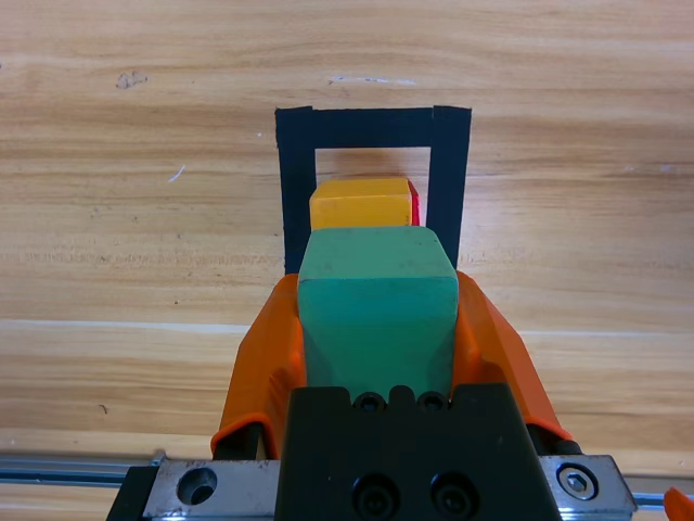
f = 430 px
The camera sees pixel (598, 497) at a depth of 72mm.
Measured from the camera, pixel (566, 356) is 270mm away.
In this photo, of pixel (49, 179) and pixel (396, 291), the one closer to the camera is pixel (396, 291).
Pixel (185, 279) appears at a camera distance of 265mm.
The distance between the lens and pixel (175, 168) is 241mm.
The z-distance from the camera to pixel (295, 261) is 256mm.
